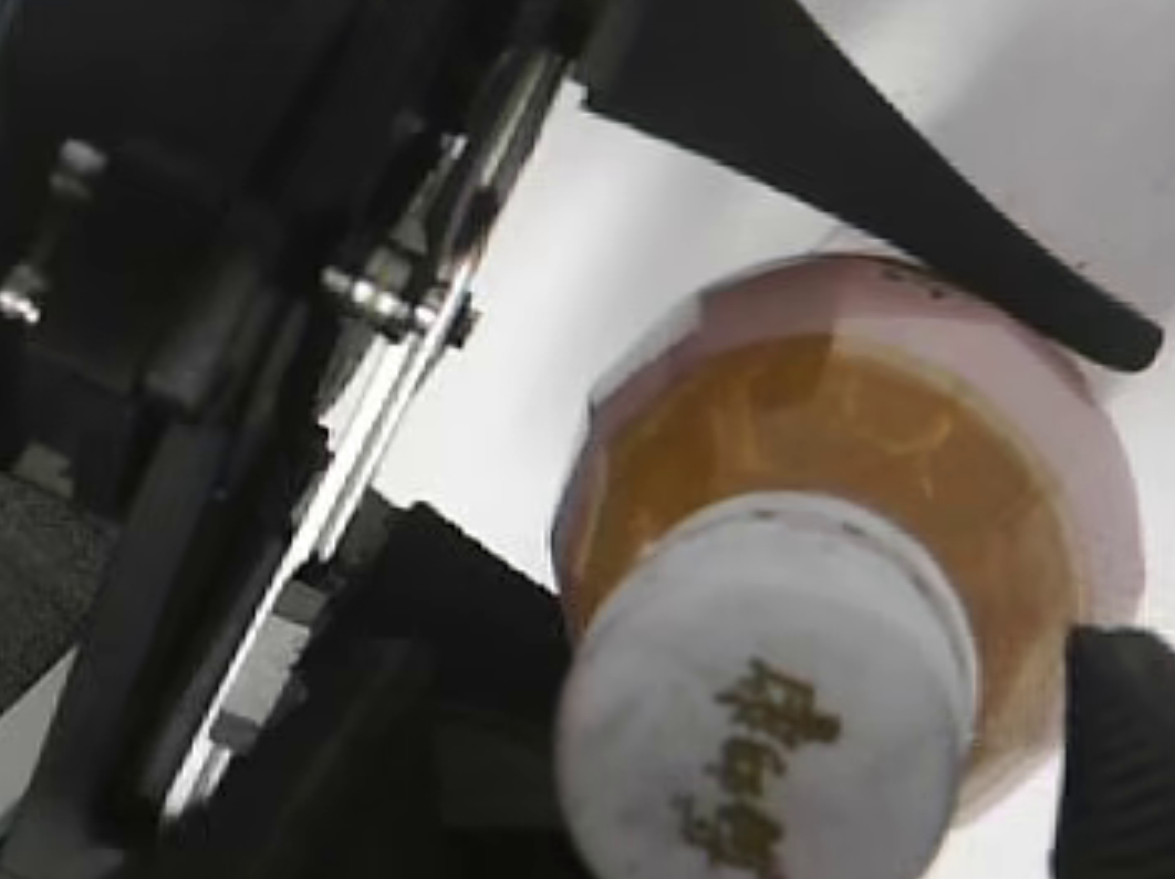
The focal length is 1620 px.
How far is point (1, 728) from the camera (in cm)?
74.7
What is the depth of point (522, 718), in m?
0.185
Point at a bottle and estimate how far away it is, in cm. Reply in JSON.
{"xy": [844, 519], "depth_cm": 12.6}
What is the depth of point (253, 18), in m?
0.154
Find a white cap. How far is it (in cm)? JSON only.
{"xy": [771, 691], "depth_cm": 11.4}
